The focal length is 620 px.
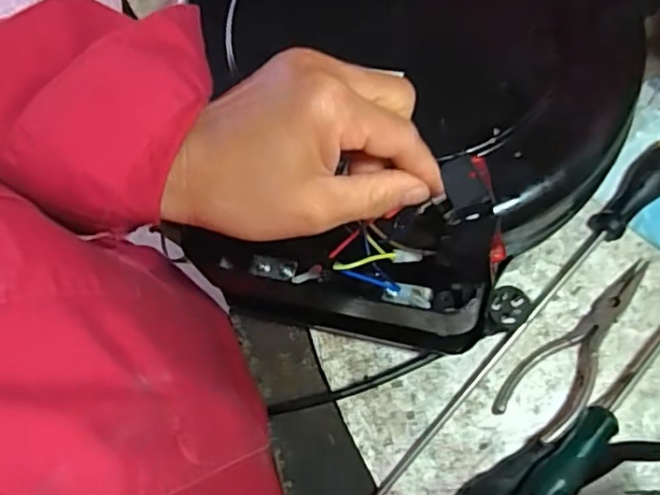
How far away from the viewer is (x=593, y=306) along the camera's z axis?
43.8 centimetres

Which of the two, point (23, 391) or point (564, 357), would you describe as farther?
point (564, 357)

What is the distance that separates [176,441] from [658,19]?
1.618 ft

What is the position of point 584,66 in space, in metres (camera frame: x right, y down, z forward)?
(0.168, -0.119, 0.393)

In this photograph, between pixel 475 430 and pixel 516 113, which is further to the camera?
pixel 475 430

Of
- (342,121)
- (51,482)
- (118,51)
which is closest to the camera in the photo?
(51,482)

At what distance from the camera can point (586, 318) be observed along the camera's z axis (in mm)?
430

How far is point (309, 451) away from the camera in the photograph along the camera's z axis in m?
0.443

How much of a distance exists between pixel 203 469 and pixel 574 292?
294mm

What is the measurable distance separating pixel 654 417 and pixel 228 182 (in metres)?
0.337

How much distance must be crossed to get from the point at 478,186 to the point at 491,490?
205 mm

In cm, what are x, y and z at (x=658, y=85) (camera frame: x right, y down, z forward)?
(27.1, -13.3, 48.4)

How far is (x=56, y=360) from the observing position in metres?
0.237

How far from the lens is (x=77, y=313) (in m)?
0.257

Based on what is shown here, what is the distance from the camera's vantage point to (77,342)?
0.818 ft

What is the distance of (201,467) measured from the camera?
0.942 ft

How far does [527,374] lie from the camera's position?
431 millimetres

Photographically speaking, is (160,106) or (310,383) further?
(310,383)

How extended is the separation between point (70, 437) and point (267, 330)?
25.1 centimetres

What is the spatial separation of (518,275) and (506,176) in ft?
0.381

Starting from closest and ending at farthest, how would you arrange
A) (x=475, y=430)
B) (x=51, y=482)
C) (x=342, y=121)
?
(x=51, y=482) < (x=342, y=121) < (x=475, y=430)

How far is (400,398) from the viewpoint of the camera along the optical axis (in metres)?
0.442

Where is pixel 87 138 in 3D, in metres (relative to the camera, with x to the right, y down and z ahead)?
(-0.099, -0.045, 0.270)
